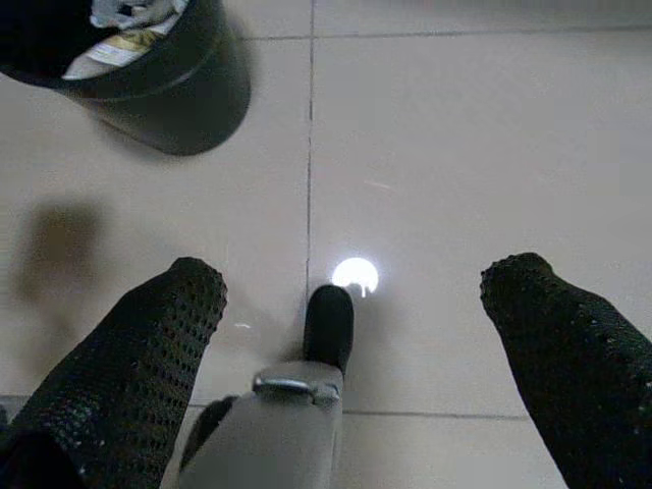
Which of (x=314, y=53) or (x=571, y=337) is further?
(x=314, y=53)

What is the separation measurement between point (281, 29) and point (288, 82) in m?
0.090

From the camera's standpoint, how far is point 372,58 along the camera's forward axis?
0.640 meters

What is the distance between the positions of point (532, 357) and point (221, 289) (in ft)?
0.239

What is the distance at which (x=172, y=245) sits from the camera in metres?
0.628

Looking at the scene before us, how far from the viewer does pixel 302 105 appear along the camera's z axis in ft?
2.097

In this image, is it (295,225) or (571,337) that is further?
(295,225)

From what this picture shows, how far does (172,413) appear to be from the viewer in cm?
7.5

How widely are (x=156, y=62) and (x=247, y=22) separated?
324mm

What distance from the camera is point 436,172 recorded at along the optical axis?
0.614 m

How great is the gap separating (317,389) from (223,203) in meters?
0.414

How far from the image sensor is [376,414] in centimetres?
58.3

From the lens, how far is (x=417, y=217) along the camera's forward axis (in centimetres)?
60.9

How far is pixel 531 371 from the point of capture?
0.274ft

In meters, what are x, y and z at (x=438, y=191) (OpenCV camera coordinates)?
(0.168, -0.072, 0.611)

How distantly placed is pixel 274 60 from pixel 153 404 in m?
0.660

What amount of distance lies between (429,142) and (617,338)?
1.931ft

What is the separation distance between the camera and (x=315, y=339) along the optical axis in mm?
548

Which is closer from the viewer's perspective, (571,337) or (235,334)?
(571,337)

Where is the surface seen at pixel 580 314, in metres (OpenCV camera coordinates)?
(0.044, 0.013, 0.070)

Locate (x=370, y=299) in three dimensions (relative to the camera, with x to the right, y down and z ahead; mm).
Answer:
(65, 86, 602)
